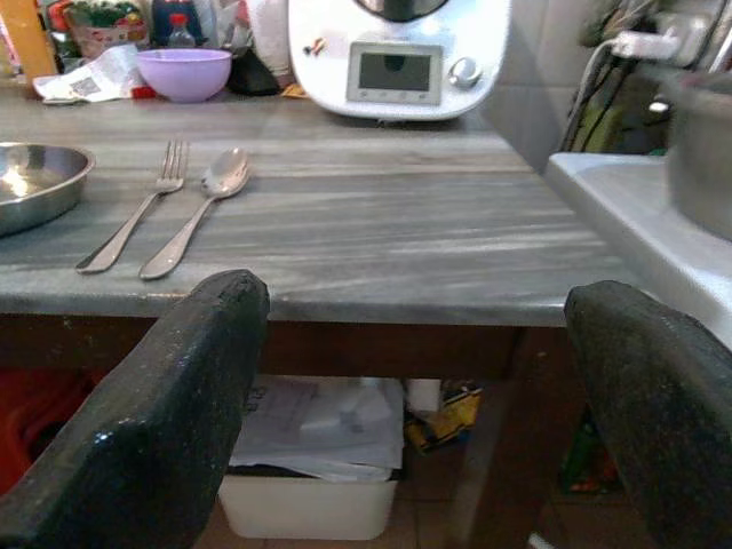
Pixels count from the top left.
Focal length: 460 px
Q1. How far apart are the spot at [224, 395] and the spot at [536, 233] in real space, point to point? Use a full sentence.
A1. From the spot at [224, 395] to the spot at [536, 233] it is 31.9 cm.

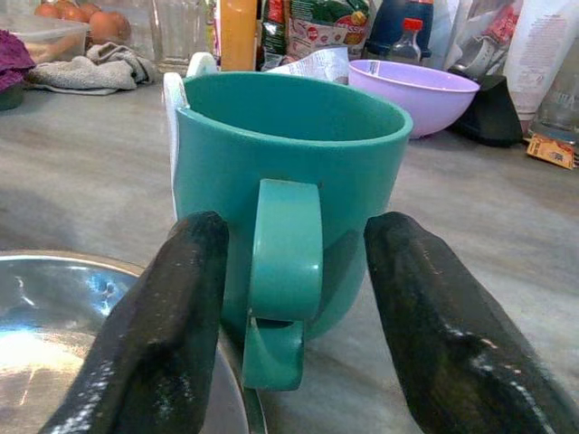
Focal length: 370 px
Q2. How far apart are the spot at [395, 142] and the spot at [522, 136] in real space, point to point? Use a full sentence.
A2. From the spot at [395, 142] to the spot at [522, 136] it is 37.7 cm.

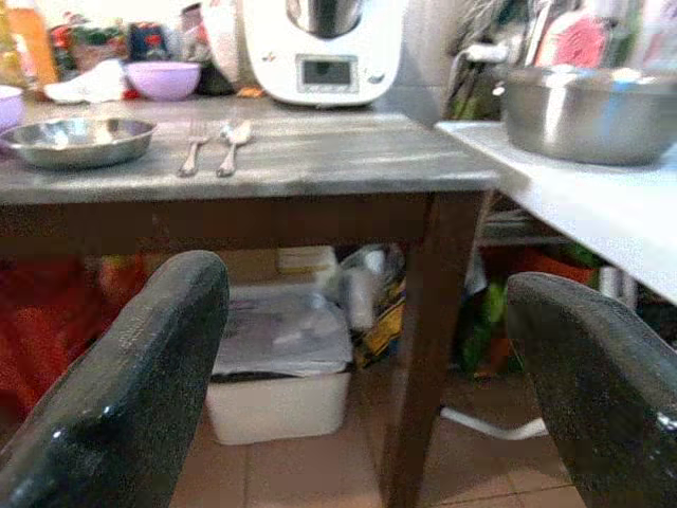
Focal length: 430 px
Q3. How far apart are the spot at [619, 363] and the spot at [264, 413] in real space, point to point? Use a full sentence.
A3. From the spot at [619, 363] to the spot at [264, 413] it is 96.3 cm.

